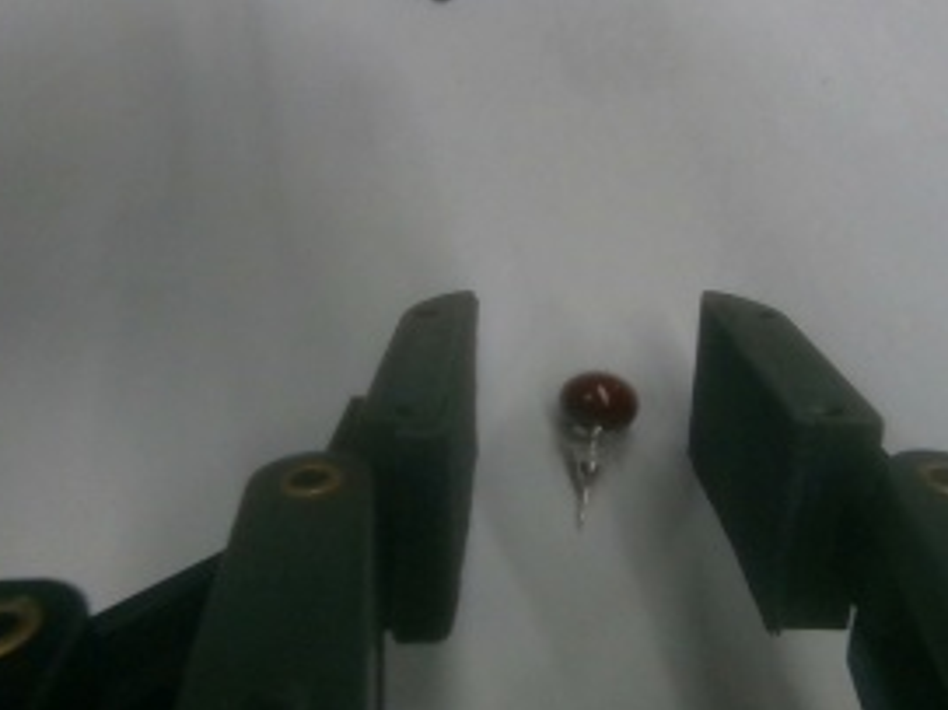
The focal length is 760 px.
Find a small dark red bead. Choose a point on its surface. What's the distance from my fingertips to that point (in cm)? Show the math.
Where the fingertips would meet: at (580, 348), depth ≈ 11.2 cm
Small dark red bead: at (599, 403), depth ≈ 11.0 cm
Forward = object depth - fingertip depth = 11.0 - 11.2 = -0.2 cm
Right of the fingertips ≈ 0.3 cm
Down from the fingertips ≈ 0.8 cm
Total distance = √(forward² + right² + down²) = √((-0.2)² + 0.3² + 0.8²) = 0.9 cm
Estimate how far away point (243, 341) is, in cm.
13.0
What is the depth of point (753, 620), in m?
0.099
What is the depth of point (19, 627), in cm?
5.4
